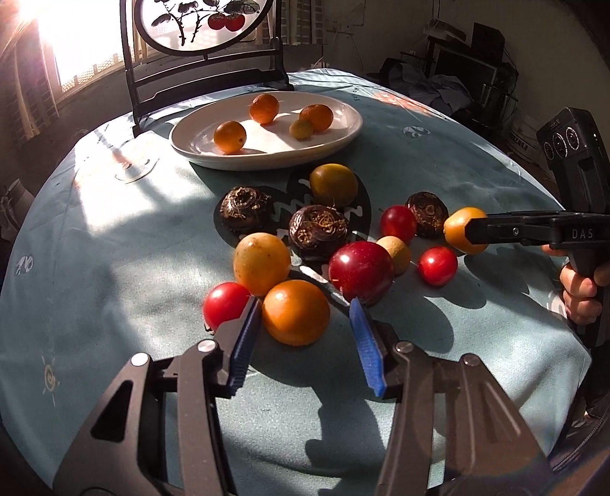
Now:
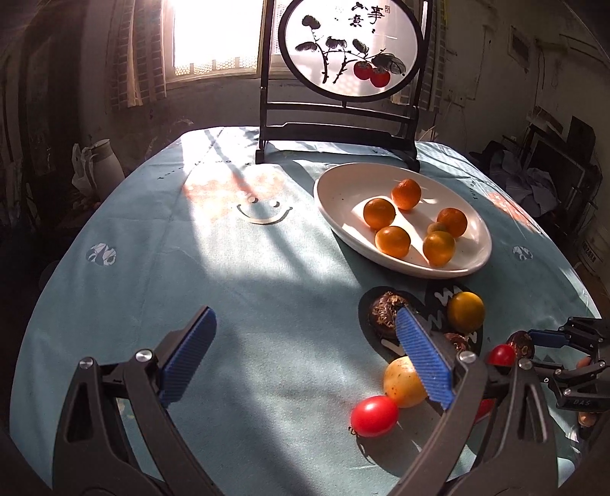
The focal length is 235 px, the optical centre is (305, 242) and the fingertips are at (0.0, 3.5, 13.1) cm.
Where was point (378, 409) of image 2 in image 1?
[225, 295]
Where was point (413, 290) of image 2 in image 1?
[271, 183]
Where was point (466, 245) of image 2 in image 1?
[338, 133]
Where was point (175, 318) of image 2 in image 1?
[73, 280]
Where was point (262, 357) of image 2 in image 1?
[130, 283]
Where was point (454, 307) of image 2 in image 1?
[313, 181]
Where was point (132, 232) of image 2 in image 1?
[41, 235]
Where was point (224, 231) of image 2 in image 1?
[104, 198]
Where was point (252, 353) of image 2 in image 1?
[123, 283]
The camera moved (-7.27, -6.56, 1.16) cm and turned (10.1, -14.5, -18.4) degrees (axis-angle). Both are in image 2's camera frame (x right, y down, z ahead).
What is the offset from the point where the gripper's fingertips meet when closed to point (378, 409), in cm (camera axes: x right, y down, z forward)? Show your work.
Same point in image 1: (225, 295)
Lens distortion: too large to triangulate
Estimated depth ~ 11.4 cm
Right of the camera ~ 4.6 cm
Down from the camera ~ 10.5 cm
From the fingertips = (right, down, depth) - fingertips = (4.6, 10.5, 11.4) - (0.0, 3.5, 13.1) = (4.6, 7.0, -1.7) cm
Between the fingers? no
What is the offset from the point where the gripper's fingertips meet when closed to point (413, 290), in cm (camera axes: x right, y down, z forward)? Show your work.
Same point in image 1: (271, 183)
Lens distortion: too large to triangulate
Estimated depth ~ 21.9 cm
Right of the camera ~ 11.2 cm
Down from the camera ~ 5.0 cm
From the fingertips = (right, down, depth) - fingertips = (11.2, 5.0, 21.9) - (0.0, 3.5, 13.1) = (11.2, 1.5, 8.8) cm
Between the fingers? no
